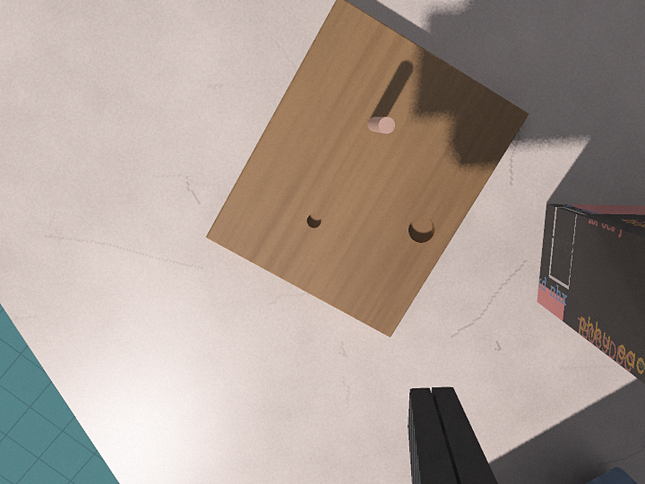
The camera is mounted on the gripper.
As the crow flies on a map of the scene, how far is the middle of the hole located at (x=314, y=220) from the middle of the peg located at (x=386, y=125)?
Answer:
About 3.5cm.
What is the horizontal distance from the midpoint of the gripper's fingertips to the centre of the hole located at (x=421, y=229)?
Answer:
About 2.6cm.
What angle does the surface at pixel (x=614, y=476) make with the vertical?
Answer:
About 21°.
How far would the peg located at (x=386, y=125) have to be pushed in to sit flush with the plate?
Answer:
About 2.6cm.
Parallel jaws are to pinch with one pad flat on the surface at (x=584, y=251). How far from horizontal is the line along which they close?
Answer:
About 0°.
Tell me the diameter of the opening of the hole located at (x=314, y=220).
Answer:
About 0.5cm.
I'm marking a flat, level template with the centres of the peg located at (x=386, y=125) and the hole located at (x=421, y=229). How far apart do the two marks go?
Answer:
About 3.7cm.
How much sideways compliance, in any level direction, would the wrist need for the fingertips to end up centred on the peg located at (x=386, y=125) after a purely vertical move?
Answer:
About 5.5cm.
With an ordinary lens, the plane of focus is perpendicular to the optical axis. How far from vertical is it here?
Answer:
About 78°.
